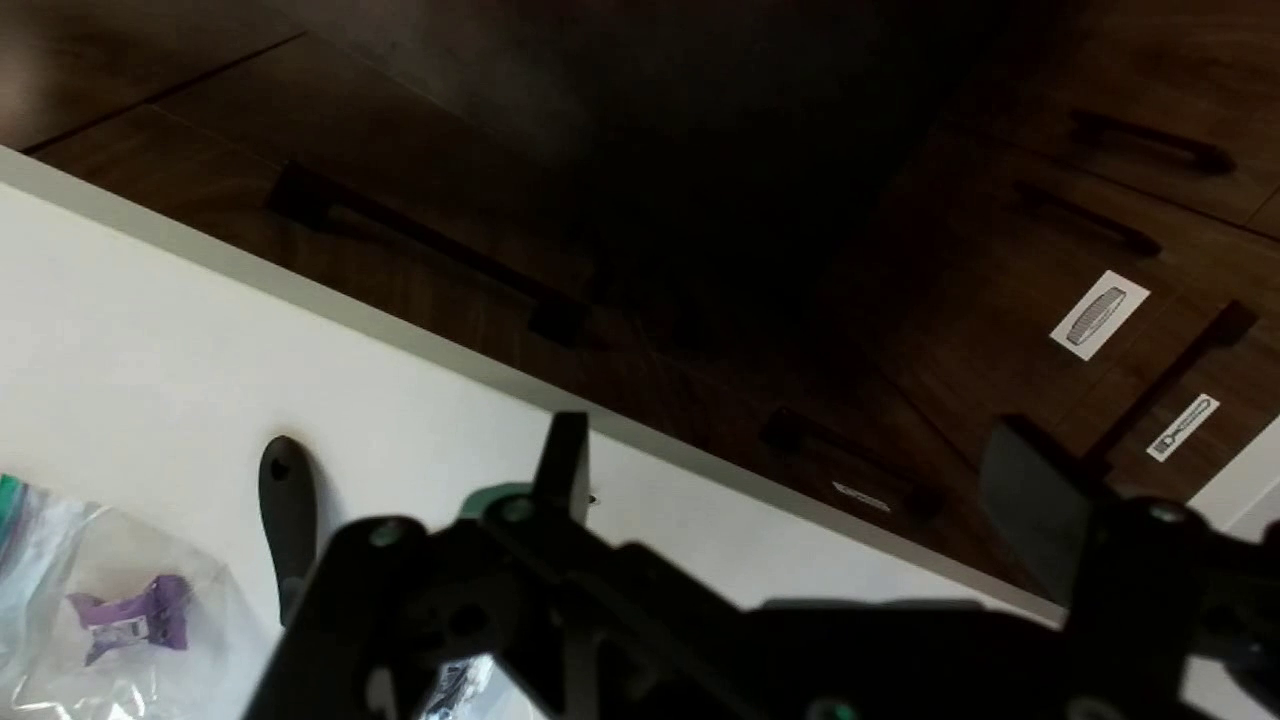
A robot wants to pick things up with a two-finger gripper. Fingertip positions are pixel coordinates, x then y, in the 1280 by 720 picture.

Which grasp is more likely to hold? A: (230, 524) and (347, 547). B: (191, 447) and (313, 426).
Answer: A

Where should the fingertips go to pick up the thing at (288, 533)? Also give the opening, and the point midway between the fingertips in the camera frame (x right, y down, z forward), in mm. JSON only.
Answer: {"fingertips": [[247, 516], [338, 508]], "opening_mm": 49, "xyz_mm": [-206, 87, 430]}

